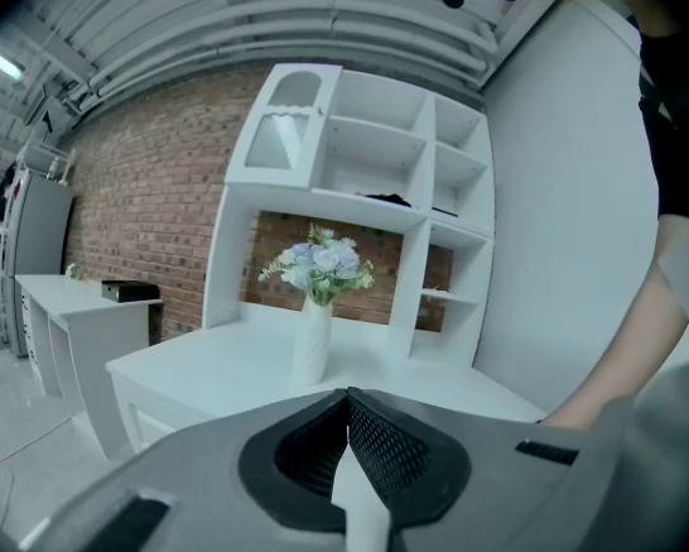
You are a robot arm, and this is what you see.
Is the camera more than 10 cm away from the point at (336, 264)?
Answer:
yes
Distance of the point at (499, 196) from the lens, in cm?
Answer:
93.7 cm
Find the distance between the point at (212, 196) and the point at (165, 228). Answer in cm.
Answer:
34.4 cm
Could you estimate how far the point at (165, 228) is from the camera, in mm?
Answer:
832 mm
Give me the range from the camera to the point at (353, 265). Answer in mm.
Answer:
343 mm
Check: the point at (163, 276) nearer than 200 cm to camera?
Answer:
yes
